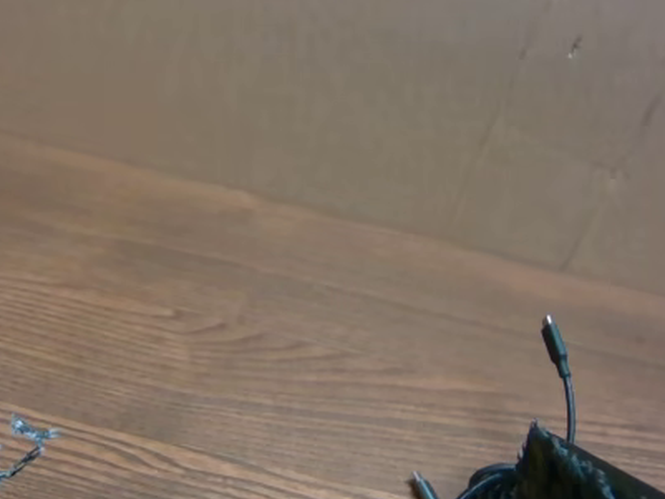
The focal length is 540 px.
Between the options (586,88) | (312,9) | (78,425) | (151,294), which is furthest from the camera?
(586,88)

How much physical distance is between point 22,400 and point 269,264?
247mm

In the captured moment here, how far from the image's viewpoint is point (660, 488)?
14.66 inches

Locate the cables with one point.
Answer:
[488, 498]

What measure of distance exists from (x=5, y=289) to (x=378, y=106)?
15.64 inches

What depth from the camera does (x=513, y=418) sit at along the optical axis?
392mm

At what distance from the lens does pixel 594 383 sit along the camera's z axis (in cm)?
46.0

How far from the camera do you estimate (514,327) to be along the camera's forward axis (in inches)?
19.99

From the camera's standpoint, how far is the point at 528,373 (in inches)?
17.55

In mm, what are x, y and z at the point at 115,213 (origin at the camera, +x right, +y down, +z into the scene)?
(-206, -35, 489)

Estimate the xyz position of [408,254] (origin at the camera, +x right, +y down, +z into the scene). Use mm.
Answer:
(78, 6, 583)

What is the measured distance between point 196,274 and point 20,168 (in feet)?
0.804

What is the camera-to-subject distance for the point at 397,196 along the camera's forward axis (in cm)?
62.3

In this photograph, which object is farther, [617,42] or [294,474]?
[617,42]

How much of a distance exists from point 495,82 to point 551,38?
0.200 feet

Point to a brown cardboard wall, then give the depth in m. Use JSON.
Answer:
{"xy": [315, 83], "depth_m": 0.566}

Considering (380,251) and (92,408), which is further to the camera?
(380,251)

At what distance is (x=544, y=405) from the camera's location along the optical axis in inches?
16.40

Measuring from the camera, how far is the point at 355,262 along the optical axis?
1.743 ft
